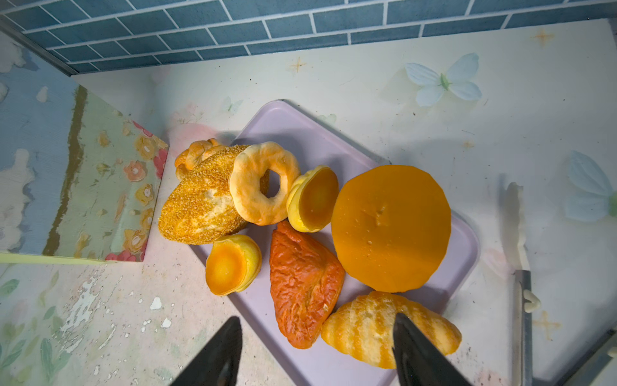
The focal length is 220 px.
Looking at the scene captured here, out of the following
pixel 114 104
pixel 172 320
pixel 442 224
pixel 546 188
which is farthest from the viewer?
pixel 114 104

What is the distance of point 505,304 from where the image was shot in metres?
0.246

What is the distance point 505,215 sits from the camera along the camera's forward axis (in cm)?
27.0

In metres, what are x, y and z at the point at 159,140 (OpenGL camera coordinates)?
(-0.292, 0.110, -0.410)

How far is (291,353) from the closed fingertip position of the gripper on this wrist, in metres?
0.226

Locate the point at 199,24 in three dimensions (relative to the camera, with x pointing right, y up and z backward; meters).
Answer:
(-0.224, 0.326, -0.426)

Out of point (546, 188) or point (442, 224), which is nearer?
point (442, 224)

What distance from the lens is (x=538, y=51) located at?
31.7cm

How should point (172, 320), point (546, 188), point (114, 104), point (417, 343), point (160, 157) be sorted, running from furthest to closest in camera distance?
point (114, 104)
point (160, 157)
point (172, 320)
point (546, 188)
point (417, 343)

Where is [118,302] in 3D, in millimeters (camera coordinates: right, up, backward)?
(-324, -154, -359)

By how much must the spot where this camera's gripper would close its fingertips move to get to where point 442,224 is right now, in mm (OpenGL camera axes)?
(116, 32, -100)

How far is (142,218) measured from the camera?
364 mm

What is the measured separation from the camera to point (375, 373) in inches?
9.93

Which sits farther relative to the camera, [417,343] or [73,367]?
[73,367]

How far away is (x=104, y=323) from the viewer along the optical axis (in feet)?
1.162

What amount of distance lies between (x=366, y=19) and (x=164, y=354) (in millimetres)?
589

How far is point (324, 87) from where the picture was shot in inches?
15.12

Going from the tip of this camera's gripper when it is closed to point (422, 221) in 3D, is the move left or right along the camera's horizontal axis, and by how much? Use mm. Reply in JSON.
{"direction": "right", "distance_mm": 100}

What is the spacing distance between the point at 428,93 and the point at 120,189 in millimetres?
491

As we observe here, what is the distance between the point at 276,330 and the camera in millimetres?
289

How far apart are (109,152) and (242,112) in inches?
8.26

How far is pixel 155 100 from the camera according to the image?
0.481 m

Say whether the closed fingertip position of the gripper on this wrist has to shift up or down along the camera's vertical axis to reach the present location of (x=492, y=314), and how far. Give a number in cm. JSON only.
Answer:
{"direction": "down", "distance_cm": 6.8}

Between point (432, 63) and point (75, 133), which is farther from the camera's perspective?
point (432, 63)

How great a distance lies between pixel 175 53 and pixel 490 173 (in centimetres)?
65.9

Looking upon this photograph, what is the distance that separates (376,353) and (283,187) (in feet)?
0.686

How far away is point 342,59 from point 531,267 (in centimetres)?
39.4
